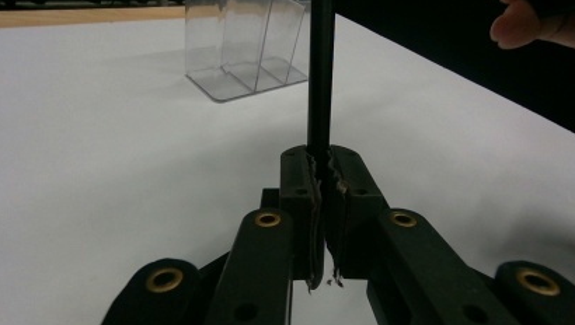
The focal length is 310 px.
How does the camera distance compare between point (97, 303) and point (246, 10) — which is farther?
point (246, 10)

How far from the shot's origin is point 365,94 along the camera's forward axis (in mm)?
353

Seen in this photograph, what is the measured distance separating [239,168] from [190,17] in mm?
139

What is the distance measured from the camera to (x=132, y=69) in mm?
283

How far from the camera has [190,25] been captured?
258mm

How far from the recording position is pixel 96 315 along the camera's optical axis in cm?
13.1

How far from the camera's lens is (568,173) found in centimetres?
32.5

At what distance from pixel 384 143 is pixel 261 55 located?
5.48 inches

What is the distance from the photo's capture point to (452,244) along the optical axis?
209 millimetres

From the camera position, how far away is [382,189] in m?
0.235

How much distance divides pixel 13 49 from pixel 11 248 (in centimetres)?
21.2

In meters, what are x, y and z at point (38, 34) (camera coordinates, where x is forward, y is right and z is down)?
(0.292, -0.239, -0.123)

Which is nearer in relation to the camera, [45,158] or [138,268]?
[138,268]

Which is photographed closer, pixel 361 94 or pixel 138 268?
pixel 138 268

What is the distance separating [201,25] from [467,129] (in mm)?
303

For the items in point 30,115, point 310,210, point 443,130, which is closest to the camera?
point 310,210

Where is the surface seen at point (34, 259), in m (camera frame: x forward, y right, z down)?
(0.142, -0.119, 0.046)

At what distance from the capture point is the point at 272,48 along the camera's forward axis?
275 millimetres

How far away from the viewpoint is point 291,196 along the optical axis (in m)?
0.079

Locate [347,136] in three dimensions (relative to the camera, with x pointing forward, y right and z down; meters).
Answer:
(0.279, 0.055, -0.024)

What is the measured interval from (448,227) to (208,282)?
0.681 feet

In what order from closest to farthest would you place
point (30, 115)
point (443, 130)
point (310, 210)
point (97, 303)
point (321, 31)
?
1. point (310, 210)
2. point (321, 31)
3. point (97, 303)
4. point (30, 115)
5. point (443, 130)

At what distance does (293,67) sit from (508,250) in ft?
0.865
